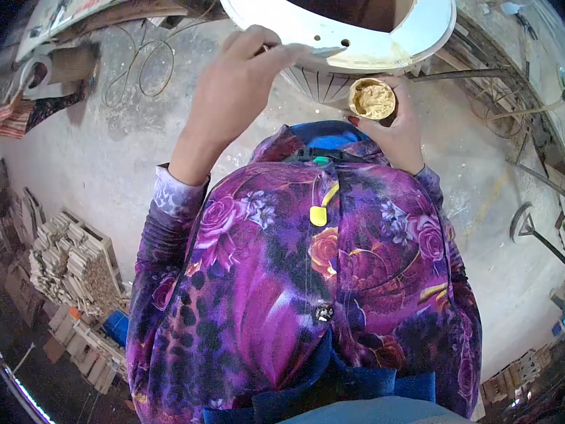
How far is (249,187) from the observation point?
184mm

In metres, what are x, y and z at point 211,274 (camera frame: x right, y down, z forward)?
(-0.054, 0.047, 0.154)

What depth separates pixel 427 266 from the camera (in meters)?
0.14

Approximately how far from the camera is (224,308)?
0.459 feet

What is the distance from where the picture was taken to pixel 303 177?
188 millimetres

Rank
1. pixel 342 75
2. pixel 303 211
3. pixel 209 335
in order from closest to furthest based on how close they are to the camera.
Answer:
pixel 209 335 → pixel 303 211 → pixel 342 75

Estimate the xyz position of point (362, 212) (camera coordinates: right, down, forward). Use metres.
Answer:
(0.062, 0.000, 0.161)

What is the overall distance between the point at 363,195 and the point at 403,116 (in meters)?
0.14

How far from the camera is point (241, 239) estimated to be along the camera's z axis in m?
0.16

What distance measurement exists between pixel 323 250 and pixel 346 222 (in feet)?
0.10

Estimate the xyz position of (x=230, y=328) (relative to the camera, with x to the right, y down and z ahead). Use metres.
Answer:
(-0.036, 0.080, 0.133)

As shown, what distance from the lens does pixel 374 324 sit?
0.13 meters

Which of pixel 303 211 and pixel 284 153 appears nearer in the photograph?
pixel 303 211

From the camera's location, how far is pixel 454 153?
99.7 cm

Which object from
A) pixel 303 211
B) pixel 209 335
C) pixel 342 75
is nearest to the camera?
pixel 209 335

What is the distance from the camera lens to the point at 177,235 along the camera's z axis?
242 millimetres

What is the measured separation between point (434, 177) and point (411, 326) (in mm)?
203

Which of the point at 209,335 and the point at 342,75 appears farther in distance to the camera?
the point at 342,75

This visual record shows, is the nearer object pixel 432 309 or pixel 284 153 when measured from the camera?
pixel 432 309

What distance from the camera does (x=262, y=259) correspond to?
151mm

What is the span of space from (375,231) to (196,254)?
14.4 cm

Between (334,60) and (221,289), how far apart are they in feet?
0.82

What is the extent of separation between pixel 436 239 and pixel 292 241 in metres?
0.13
